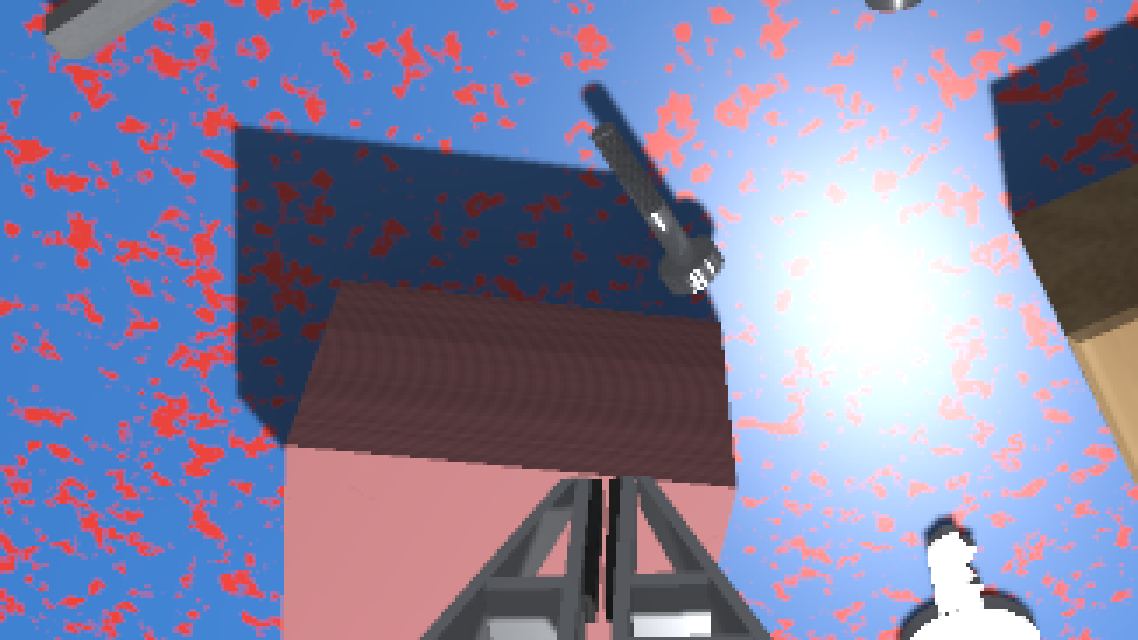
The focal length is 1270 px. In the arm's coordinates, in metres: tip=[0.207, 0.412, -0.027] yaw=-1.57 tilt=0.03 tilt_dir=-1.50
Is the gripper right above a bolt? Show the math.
Bolt: at (681, 250)
Spot straight below the gripper: (614, 195)
Gap right in the picture ≈ 0.009 m
Gap up in the picture ≈ -0.006 m
Picture right, in the arm's axes = (cos(yaw), sin(yaw)) = (cos(-1.57), sin(-1.57)) = (0.001, -1.000)
Picture up, in the arm's axes = (-sin(yaw), cos(yaw)) = (1.000, 0.001)
Move = gap right * picture right + gap up * picture up = 0.009 * (0.001, -1.000) + (-0.006) * (1.000, 0.001) = (-0.006, -0.009) m
Target = tip + move = (0.207, 0.412) + (-0.006, -0.009) = (0.201, 0.403) m
Distance to move = sqrt((-0.006)^2 + (-0.009)^2) = 0.011 m
Lined up (within 0.02 m)? 0.011 < 0.02, so yes
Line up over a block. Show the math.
Block: at (474, 452)
Spot straight below the gripper: (614, 195)
Gap right in the picture ≈ -0.020 m
Gap up in the picture ≈ -0.018 m
Picture right, in the arm's axes = (cos(yaw), sin(yaw)) = (cos(-1.57), sin(-1.57)) = (0.001, -1.000)
Picture up, in the arm's axes = (-sin(yaw), cos(yaw)) = (1.000, 0.001)
Move = gap right * picture right + gap up * picture up = -0.020 * (0.001, -1.000) + (-0.018) * (1.000, 0.001) = (-0.018, 0.020) m
Target = tip + move = (0.207, 0.412) + (-0.018, 0.020) = (0.189, 0.432) m
Distance to move = sqrt((-0.018)^2 + 0.020^2) = 0.027 m
Already lined up (within 0.02 m)? 0.027 >= 0.02, so no
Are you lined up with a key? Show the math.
Key: at (964, 631)
Spot straight below the gripper: (614, 195)
Gap right in the picture ≈ 0.060 m
Gap up in the picture ≈ -0.097 m
Picture right, in the arm's axes = (cos(yaw), sin(yaw)) = (cos(-1.57), sin(-1.57)) = (0.001, -1.000)
Picture up, in the arm's axes = (-sin(yaw), cos(yaw)) = (1.000, 0.001)
Move = gap right * picture right + gap up * picture up = 0.060 * (0.001, -1.000) + (-0.097) * (1.000, 0.001) = (-0.097, -0.060) m
Target = tip + move = (0.207, 0.412) + (-0.097, -0.060) = (0.110, 0.352) m
Distance to move = sqrt((-0.097)^2 + (-0.060)^2) = 0.114 m
Lined up (within 0.02 m)? 0.114 >= 0.02, so no
